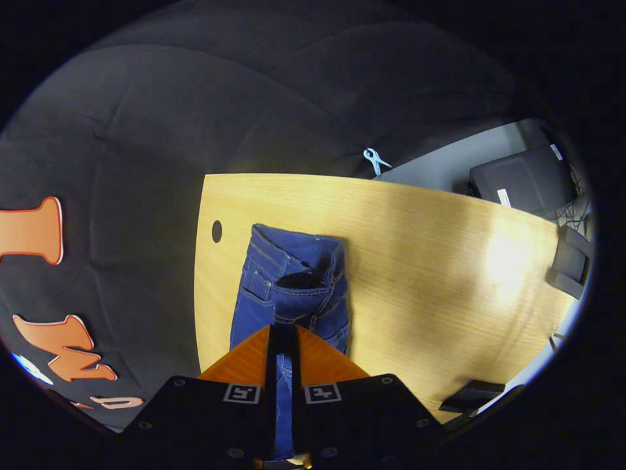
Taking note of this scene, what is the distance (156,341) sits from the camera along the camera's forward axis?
0.451m

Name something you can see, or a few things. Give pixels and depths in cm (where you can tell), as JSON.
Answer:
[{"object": "pale clip", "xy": [375, 159], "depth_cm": 83.9}, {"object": "worktop", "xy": [414, 273], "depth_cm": 18.0}, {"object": "jeans", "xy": [278, 293]}]

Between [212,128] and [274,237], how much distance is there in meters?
0.419

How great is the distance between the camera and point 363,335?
0.206 metres

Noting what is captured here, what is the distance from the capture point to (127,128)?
10.73 inches

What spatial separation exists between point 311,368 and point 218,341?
1.658 feet

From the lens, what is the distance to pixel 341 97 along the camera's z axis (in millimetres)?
538

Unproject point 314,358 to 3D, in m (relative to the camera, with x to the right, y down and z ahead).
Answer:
(0.004, 0.075, 0.095)

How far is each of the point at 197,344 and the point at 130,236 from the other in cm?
51.3

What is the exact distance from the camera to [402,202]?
19.3cm

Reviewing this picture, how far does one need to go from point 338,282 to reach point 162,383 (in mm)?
860

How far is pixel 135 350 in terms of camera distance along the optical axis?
0.380 metres

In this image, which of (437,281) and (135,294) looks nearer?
(437,281)

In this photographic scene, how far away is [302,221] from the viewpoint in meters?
0.277

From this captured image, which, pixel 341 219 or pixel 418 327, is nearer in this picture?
pixel 418 327

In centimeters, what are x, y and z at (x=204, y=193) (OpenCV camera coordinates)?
(-30.1, -13.6, 52.0)

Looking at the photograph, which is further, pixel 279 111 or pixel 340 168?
pixel 340 168

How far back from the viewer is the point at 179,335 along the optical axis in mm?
531
